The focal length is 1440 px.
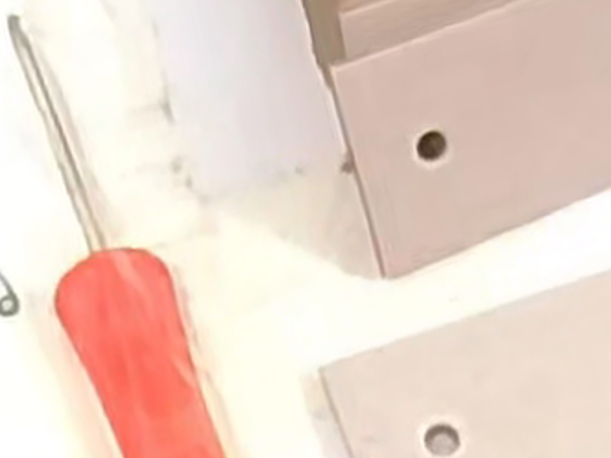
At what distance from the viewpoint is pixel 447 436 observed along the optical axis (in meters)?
0.191

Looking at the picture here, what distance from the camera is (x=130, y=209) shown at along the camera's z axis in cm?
21.4

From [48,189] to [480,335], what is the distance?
0.225 ft

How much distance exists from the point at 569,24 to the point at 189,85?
2.40 inches

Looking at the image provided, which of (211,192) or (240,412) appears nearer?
(240,412)

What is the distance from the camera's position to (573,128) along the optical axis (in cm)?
20.8

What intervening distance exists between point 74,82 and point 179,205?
2.9 cm

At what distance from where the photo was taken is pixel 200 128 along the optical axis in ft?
0.731

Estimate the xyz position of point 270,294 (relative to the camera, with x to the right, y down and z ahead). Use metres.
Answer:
(-0.005, 0.009, 0.207)

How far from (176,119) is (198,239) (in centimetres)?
2.3

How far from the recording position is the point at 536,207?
0.687 feet

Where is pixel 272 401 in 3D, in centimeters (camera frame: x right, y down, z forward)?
(-0.4, 2.3, 19.7)

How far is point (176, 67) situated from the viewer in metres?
0.229

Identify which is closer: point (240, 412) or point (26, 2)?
point (240, 412)

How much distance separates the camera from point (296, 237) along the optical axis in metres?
0.212

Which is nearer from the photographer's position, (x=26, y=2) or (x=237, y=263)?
(x=237, y=263)

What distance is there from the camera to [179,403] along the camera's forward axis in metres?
0.191

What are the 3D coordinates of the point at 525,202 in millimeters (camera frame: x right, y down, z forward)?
(32, -4, 209)

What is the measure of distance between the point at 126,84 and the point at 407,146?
0.051 meters

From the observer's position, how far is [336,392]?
0.636ft

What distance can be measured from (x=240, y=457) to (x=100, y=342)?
0.081 ft
